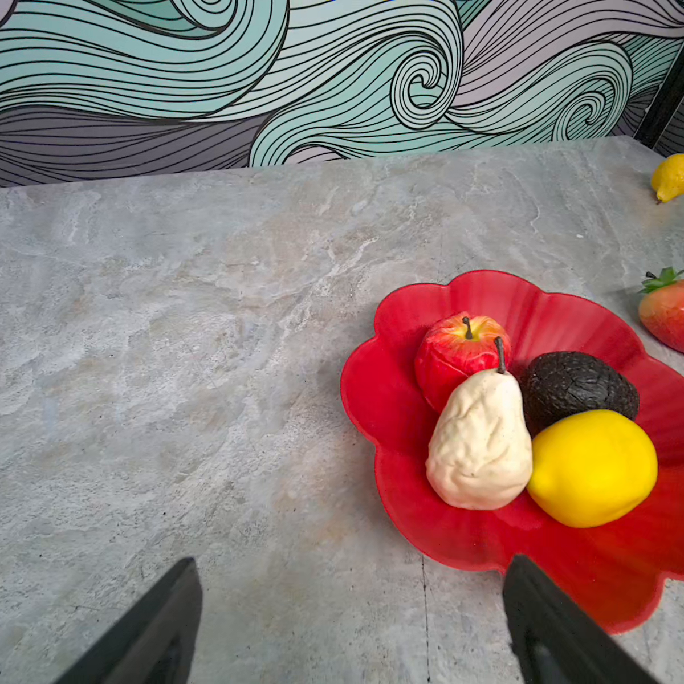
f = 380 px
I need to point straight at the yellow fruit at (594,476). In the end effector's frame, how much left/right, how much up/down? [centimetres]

14.3cm right; 7.3cm down

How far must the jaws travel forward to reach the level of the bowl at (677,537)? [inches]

3.6in

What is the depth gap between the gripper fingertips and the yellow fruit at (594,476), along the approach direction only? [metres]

0.107m

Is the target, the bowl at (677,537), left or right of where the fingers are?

right

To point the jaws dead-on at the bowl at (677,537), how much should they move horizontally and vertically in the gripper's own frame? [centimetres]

19.2cm right; 10.3cm down

